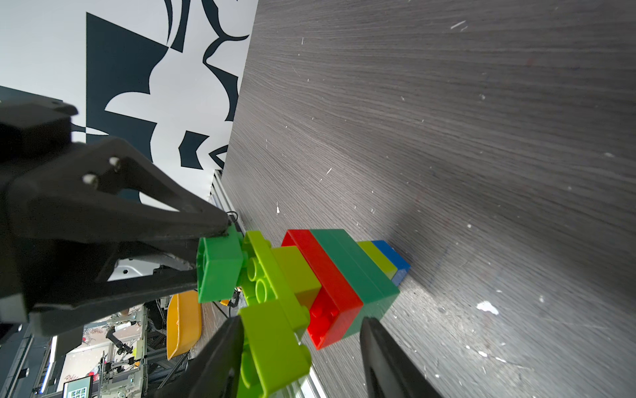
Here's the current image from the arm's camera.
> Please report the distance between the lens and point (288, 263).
0.127 meters.
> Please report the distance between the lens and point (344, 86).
0.264 meters.
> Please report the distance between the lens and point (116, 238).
0.100 meters.
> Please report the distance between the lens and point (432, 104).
0.180 meters.
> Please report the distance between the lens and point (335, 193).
0.263 meters.
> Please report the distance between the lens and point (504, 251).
0.139 meters.
